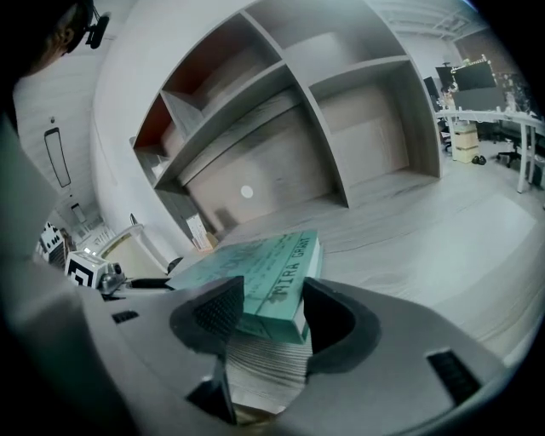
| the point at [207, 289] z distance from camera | 70 mm |
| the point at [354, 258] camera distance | 160 mm |
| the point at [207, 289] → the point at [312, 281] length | 73 mm |
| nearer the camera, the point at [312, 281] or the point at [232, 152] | the point at [312, 281] |
